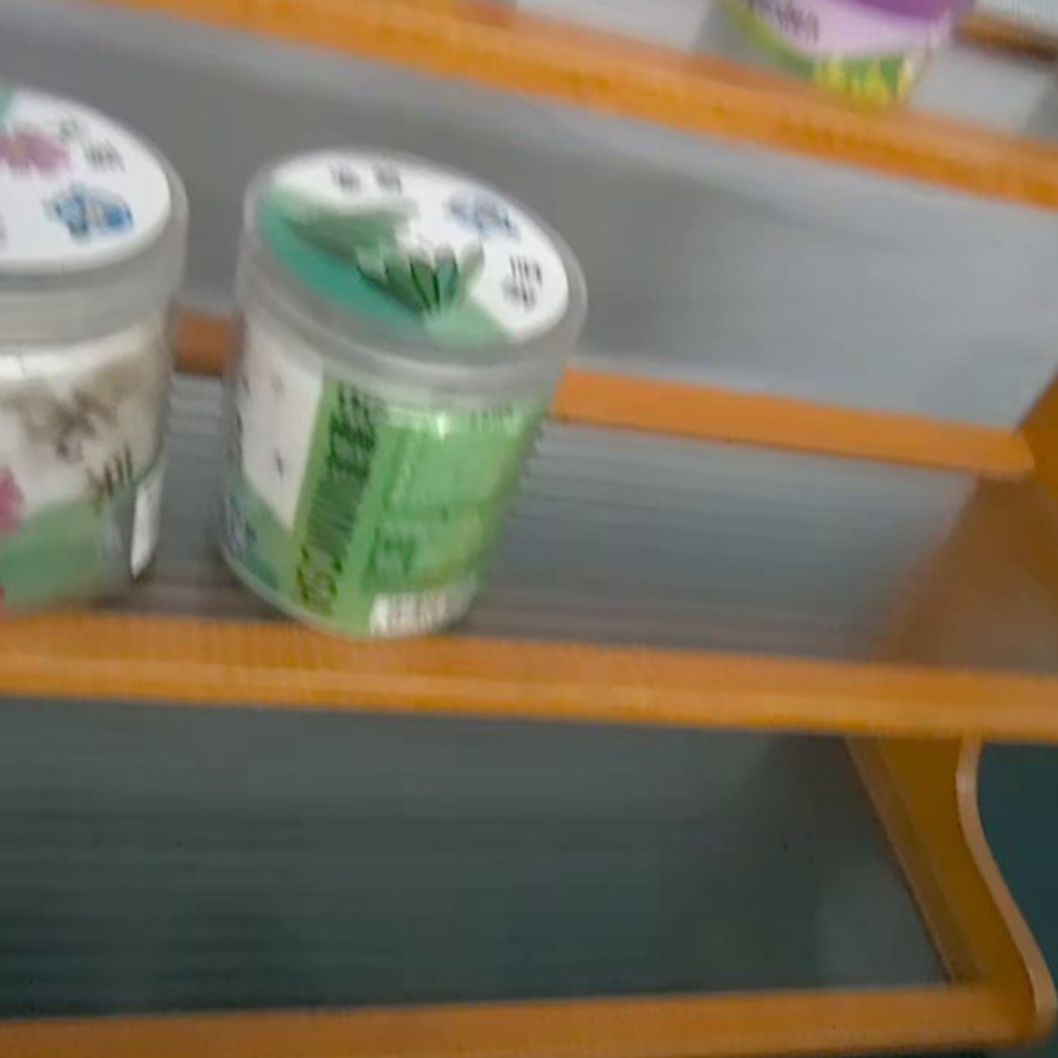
1. Can I get the width of the seed jar at (406,289)? Reply in plain English.
The physical width of the seed jar at (406,289) comes out to 0.07 m.
